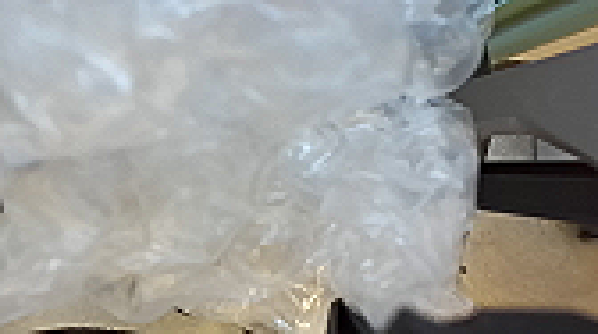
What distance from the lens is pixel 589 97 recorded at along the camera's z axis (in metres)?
0.174

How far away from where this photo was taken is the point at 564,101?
0.184 m

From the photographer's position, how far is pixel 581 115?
0.177 m

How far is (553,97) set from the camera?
18.8 cm

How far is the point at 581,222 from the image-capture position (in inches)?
8.43
